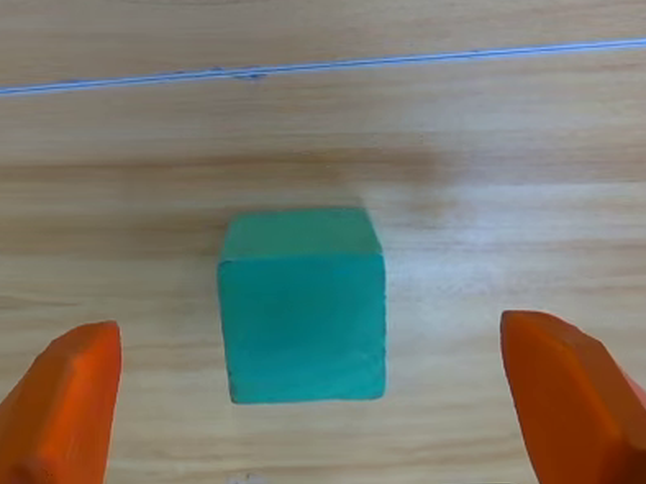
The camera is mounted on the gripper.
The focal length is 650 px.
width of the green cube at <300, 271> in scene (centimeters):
3.9
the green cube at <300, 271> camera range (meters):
0.154
